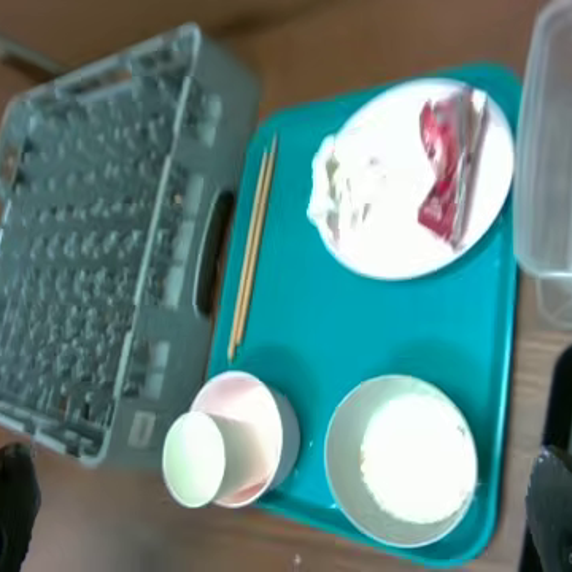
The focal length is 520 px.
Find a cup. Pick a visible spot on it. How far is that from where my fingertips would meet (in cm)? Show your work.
Where the fingertips would meet: at (278, 473), depth: about 9.5 cm
Cup: at (193, 458), depth: about 43.9 cm
Ahead = object depth - fingertip depth = 43.9 - 9.5 = 34.4 cm
Right of the fingertips: about -7.4 cm
Down from the fingertips: about 11.4 cm
Distance = sqrt(ahead^2 + right^2 + down^2) = sqrt(34.4^2 + (-7.4)^2 + 11.4^2) = 37.0 cm
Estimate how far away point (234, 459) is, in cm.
43.2
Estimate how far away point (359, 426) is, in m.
0.427
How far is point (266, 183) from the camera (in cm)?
58.6
